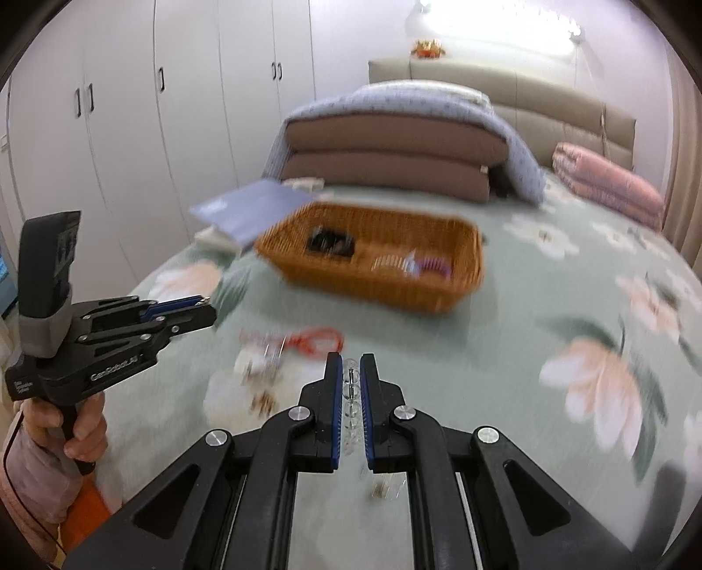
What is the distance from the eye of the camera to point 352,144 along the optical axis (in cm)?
66.1

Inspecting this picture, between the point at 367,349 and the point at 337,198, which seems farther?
the point at 337,198

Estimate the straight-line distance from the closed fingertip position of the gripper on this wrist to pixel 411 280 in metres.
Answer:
0.155

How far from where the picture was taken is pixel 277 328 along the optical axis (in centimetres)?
30.6

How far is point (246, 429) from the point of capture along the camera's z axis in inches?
8.12

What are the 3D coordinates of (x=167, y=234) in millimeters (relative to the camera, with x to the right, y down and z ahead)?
(-842, -266, 1023)

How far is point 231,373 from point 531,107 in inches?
73.69

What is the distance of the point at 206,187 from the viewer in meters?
1.154

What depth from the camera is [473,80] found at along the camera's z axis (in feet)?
3.633

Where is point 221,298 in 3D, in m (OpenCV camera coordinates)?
(-0.181, 0.009, 0.354)

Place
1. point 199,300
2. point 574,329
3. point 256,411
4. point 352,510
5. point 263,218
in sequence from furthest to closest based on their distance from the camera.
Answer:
point 263,218, point 574,329, point 256,411, point 199,300, point 352,510

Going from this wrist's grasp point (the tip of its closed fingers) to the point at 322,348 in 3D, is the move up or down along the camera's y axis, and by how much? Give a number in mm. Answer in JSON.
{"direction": "down", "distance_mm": 23}

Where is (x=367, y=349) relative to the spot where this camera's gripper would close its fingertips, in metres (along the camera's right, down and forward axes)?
(0.018, 0.023, 0.147)

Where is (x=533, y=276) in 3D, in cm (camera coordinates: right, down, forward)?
(29.9, -2.6, 36.4)

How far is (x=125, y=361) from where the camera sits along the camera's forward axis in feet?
0.392

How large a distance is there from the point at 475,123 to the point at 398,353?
2.041 ft

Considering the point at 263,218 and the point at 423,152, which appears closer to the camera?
the point at 263,218

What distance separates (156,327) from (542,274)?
505mm

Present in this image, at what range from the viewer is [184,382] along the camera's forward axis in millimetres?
243

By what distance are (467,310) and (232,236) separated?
1.321 ft

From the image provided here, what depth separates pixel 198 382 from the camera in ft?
0.799

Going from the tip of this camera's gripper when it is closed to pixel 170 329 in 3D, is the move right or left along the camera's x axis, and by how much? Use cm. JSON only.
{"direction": "left", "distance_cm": 13.2}

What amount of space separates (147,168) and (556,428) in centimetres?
140.1

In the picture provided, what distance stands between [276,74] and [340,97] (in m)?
1.177

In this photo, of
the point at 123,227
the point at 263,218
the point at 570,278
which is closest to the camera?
the point at 570,278

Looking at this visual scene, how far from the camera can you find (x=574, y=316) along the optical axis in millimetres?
283

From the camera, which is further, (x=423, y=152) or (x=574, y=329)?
(x=423, y=152)
